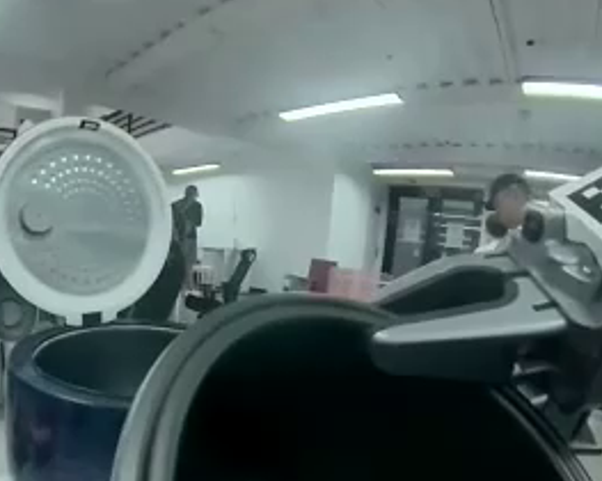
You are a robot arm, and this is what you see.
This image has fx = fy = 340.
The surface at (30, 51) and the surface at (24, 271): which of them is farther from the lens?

surface at (30, 51)

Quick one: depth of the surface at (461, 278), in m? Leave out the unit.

0.23

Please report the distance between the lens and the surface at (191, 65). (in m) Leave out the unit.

3.29

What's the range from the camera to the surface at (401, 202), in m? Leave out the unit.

7.49

